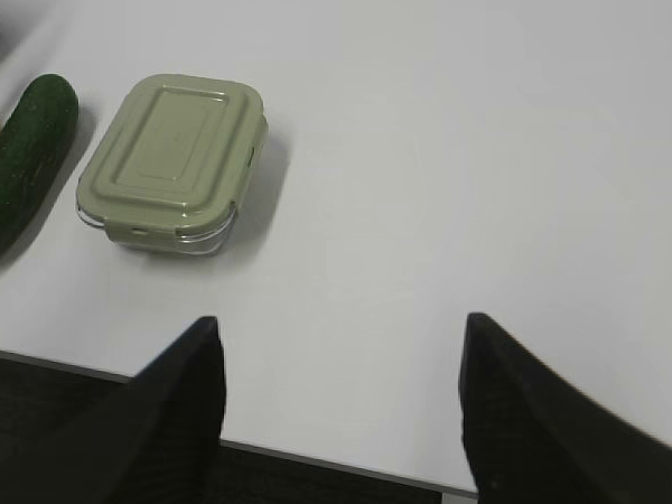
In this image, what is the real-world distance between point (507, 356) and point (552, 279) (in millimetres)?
313

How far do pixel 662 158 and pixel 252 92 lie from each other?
0.332 m

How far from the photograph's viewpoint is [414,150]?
1.473ft

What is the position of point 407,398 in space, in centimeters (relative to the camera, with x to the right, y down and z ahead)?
(4.4, 9.0, 34.3)

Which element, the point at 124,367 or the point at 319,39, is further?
the point at 319,39

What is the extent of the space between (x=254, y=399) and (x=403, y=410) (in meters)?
0.091

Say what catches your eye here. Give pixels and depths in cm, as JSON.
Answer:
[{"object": "lunch box", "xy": [173, 159], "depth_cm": 37.2}]

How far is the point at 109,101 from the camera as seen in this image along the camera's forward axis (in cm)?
48.0

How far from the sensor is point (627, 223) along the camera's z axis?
41.0cm

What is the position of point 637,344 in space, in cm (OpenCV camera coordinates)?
(19.7, 6.0, 36.1)

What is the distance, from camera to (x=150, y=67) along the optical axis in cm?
50.3

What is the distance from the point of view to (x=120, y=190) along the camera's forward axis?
1.164 feet

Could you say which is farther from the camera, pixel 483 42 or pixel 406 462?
pixel 483 42

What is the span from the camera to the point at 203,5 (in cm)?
55.3

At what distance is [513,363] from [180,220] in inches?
11.24

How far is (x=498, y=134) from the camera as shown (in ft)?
1.498

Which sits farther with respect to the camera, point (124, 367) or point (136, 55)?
point (136, 55)

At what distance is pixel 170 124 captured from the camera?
389 mm
